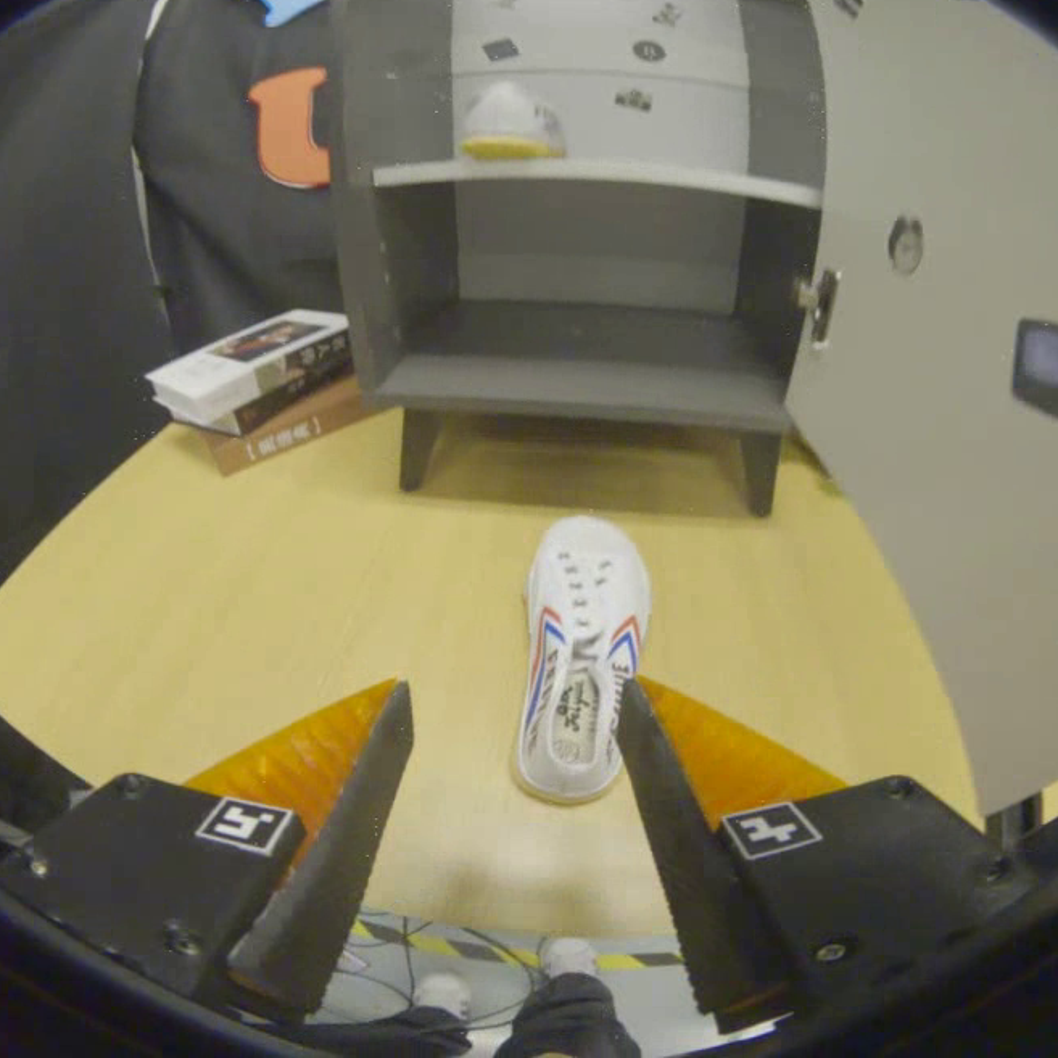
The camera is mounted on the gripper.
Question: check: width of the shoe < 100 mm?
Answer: Yes

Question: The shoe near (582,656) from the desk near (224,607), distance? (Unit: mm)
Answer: 278 mm

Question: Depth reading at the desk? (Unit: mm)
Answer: 366 mm

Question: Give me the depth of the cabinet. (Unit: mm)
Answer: 547 mm

